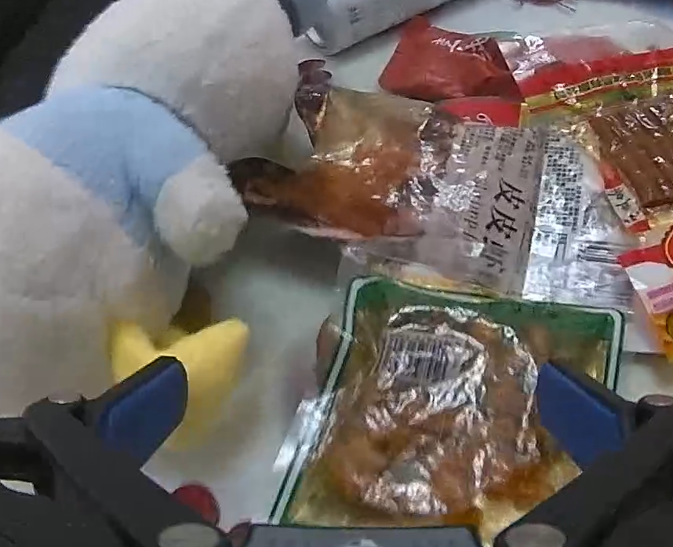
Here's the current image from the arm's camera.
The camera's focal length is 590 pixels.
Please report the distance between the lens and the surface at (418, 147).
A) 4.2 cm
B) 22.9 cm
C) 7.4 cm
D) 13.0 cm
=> B
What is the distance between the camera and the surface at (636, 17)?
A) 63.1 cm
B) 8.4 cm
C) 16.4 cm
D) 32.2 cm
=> D
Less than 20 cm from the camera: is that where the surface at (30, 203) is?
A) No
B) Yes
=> B
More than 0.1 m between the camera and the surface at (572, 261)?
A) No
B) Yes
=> B
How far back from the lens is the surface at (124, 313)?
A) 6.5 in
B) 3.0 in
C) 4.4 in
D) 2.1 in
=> A
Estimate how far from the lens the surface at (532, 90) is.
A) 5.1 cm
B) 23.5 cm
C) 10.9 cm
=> B
